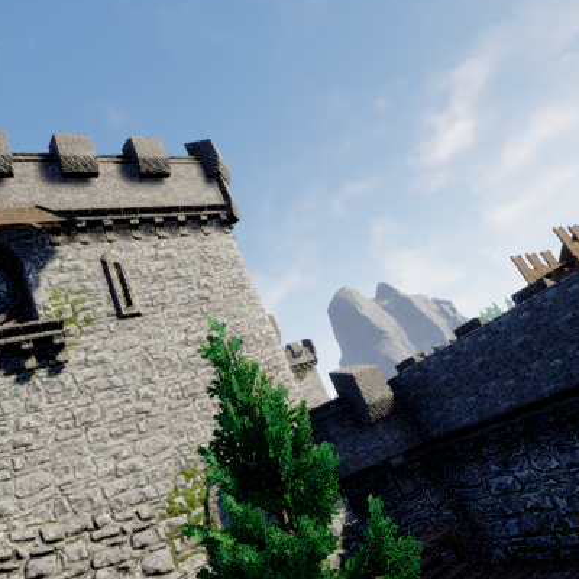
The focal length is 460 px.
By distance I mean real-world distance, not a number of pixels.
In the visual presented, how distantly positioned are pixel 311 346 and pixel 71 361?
155 feet

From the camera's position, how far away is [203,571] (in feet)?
22.5

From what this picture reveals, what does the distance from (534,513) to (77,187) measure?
62.4ft

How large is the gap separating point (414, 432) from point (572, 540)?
5293mm

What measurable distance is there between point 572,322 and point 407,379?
6.06 meters

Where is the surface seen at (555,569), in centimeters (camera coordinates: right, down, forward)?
(763, 816, 1401)

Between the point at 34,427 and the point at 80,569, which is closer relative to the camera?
the point at 80,569

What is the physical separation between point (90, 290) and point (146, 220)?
3.93 metres

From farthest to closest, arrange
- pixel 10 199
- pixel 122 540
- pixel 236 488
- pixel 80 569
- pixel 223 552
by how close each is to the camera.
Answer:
pixel 10 199 > pixel 122 540 > pixel 80 569 > pixel 236 488 > pixel 223 552

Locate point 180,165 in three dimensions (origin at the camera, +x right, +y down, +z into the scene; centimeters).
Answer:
(-486, -539, 2006)

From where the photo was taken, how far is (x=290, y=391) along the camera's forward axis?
17.2 meters

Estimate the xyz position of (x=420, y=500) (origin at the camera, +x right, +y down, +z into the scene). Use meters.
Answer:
(4.50, 7.39, 16.49)

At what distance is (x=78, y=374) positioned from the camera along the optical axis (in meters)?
13.8

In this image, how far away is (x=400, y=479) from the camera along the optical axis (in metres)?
16.2

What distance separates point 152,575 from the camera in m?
11.7

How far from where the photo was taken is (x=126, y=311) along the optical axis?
15.5 metres

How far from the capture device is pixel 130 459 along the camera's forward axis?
13.2 meters

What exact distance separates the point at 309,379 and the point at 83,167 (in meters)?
45.2

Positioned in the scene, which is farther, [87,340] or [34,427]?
[87,340]

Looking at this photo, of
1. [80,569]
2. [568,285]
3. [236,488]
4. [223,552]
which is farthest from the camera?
[568,285]

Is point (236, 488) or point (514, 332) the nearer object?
point (236, 488)

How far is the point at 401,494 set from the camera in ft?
53.1

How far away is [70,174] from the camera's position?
1679cm
